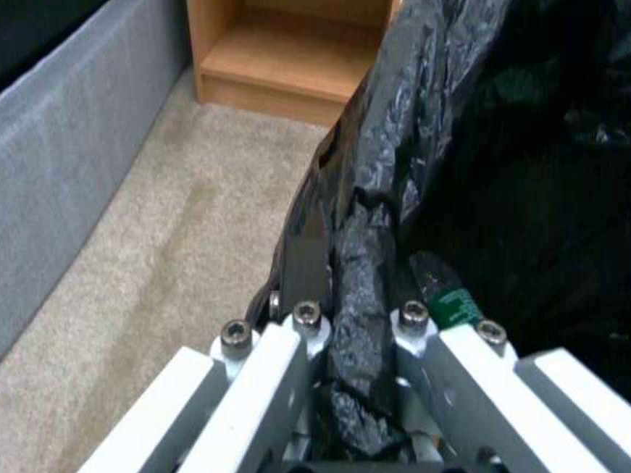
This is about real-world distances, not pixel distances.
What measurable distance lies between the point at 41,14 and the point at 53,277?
0.873ft

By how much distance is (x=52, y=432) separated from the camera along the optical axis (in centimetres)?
38.5

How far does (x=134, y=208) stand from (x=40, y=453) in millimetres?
299

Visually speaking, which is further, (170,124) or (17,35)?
(170,124)

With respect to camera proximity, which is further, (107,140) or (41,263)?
(107,140)

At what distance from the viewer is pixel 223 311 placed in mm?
495

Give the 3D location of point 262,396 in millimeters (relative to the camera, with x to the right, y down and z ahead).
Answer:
(-11, 25, 72)

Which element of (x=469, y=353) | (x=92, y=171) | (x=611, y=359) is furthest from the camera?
(x=92, y=171)

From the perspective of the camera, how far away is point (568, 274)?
216 millimetres

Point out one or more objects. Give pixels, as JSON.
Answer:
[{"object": "crinkled black bag", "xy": [508, 151]}]

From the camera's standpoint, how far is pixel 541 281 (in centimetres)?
22.2

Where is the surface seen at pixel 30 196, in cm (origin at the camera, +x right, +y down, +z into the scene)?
(-35.6, -3.7, 42.8)

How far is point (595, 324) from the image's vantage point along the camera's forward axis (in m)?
0.214

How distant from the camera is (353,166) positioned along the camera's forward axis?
12.1 centimetres

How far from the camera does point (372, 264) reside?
10.4 centimetres

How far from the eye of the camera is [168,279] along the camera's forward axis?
0.513 m

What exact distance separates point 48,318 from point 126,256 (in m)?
0.114

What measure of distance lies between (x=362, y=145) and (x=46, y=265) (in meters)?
0.513
